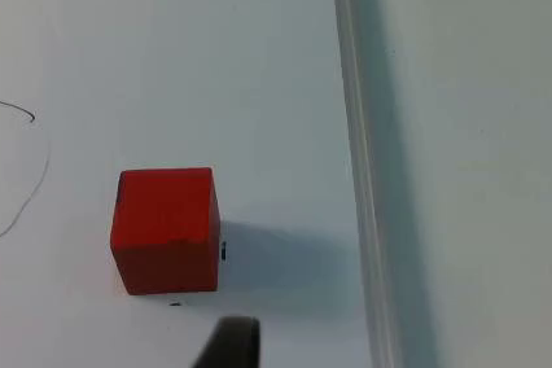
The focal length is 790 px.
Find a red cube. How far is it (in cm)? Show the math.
Location: (166, 214)
Opposite edges: (163, 170), (166, 292)
Apparent size = √((166 - 163)² + (292 - 170)²) = 122 px
Physical size ≈ 6.6 cm
Distance = focal length · physical size / apparent size = 790 · 6.6 / 122 = 42.7 cm
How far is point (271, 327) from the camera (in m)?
0.420
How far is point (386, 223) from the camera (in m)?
0.466
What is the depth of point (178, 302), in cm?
43.2
